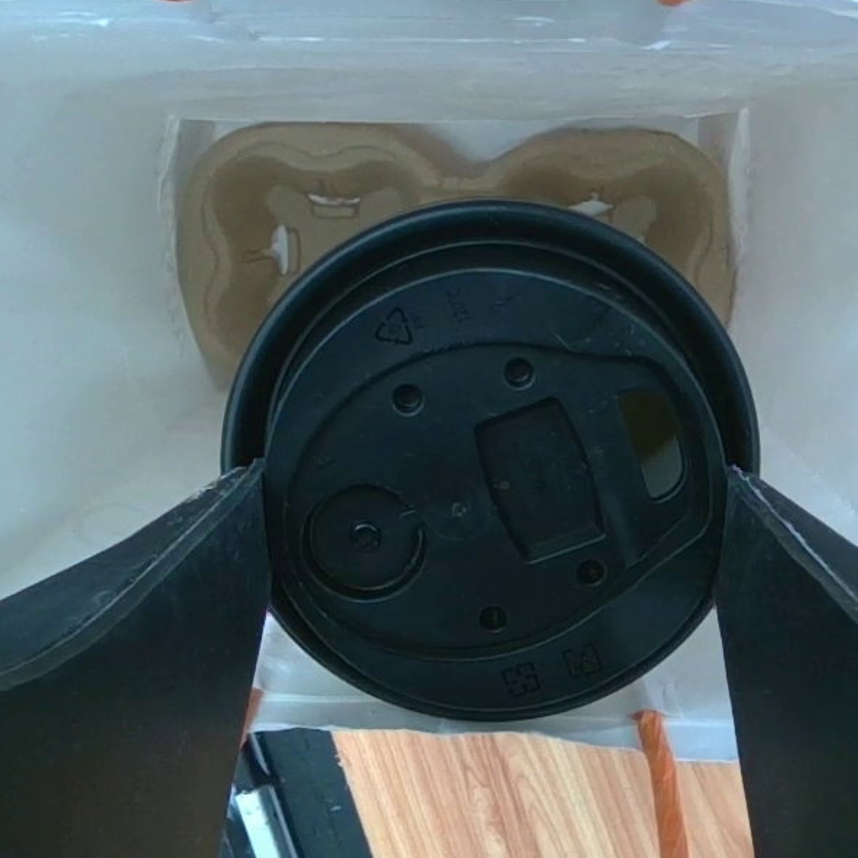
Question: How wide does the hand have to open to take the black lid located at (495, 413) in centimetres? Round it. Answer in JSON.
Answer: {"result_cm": 8}

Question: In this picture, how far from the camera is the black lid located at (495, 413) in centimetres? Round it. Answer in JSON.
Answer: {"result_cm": 14}

